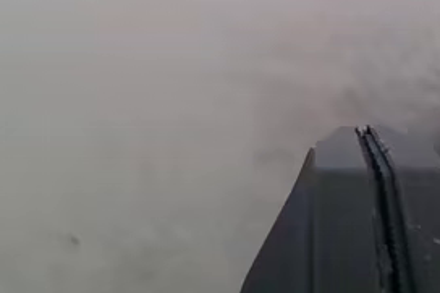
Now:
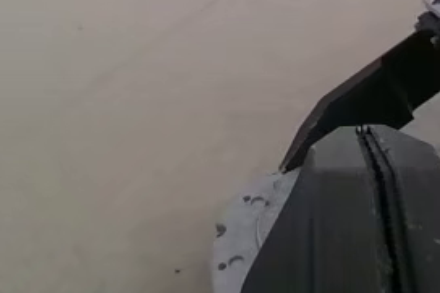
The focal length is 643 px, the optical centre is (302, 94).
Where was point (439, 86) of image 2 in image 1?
moved
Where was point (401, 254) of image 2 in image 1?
on the gripper
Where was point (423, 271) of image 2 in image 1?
on the gripper
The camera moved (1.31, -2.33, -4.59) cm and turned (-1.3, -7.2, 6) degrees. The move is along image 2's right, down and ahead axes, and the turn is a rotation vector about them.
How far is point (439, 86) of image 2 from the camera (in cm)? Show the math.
Match in image 1: it moved, so can't triangulate
Depth by eye ~ 22.8 cm
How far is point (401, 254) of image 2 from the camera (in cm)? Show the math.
Match in image 1: it moves with the camera, so can't triangulate
Depth by eye ~ 6.5 cm
